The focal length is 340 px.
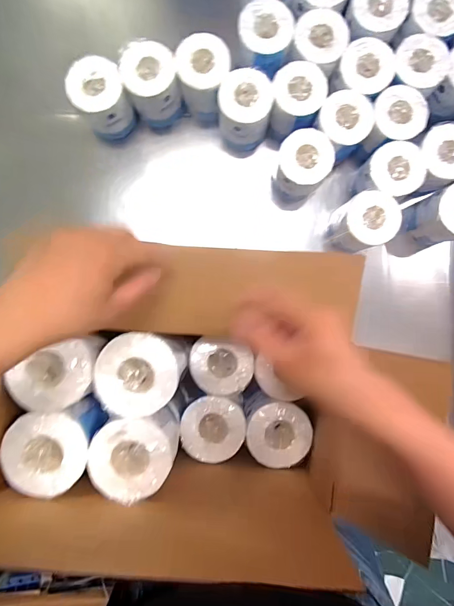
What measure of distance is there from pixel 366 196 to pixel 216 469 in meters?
0.522

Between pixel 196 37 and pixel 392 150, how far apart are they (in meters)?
0.405

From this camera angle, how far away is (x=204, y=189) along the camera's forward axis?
834mm

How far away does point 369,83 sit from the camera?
0.611 metres

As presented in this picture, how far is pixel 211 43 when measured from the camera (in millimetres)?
605

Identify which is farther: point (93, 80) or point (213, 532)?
point (93, 80)

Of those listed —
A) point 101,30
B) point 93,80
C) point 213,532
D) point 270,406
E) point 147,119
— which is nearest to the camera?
point 213,532

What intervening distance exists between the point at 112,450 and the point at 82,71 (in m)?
0.628

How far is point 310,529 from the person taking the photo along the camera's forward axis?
0.387 meters

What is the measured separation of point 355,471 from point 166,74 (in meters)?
0.691

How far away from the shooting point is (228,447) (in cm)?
50.5

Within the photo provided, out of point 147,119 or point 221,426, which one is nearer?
point 221,426

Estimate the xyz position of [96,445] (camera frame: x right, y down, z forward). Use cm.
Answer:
(-15.2, 16.6, 39.7)

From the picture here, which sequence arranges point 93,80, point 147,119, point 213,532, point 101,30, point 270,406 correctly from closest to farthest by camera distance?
point 213,532 → point 270,406 → point 93,80 → point 147,119 → point 101,30

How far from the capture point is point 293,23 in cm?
60.8

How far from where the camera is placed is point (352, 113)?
0.609 metres

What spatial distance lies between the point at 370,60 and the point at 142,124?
45.4 centimetres

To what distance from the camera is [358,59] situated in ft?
2.027

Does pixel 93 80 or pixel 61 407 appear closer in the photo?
pixel 61 407

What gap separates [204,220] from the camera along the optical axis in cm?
87.3

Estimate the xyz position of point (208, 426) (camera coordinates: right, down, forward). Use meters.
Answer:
(-0.028, 0.184, 0.507)

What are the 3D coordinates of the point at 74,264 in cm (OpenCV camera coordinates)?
(-10.7, -2.7, 23.8)

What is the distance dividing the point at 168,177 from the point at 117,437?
0.611 m
